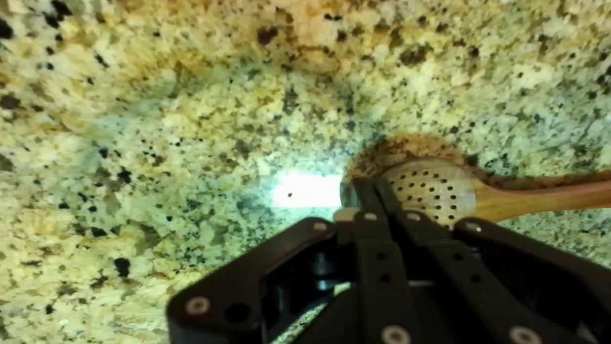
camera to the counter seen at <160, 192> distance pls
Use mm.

214mm, roughly.

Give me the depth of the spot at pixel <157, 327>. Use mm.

Close to 261mm.

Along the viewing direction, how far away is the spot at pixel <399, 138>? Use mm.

218mm.

